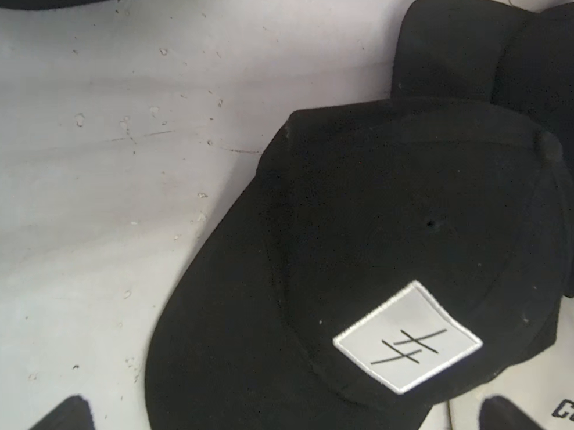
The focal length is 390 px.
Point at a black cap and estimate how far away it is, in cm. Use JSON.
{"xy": [375, 278], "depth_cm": 16.5}
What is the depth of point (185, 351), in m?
0.181
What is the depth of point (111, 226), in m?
0.182
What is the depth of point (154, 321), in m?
0.186
